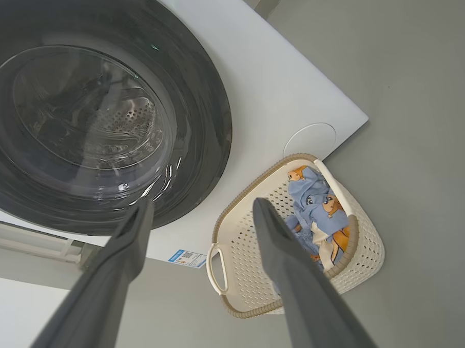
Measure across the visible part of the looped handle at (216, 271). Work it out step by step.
Actual size ≈ 9.7 cm
Edges: (212, 245), (220, 294)
Size in pixels = sqrt((220 - 212)^2 + (294 - 245)^2) = 50 px
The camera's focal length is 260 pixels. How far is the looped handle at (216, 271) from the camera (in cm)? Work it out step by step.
Distance from the camera = focal length * actual size / size in pixels = 260 * 9.7 / 50 = 50.4 cm
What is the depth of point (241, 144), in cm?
48.1
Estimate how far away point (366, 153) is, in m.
0.485
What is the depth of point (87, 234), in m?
0.552
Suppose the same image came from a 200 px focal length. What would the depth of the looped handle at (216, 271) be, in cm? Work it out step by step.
Distance from the camera = focal length * actual size / size in pixels = 200 * 9.7 / 50 = 38.8 cm
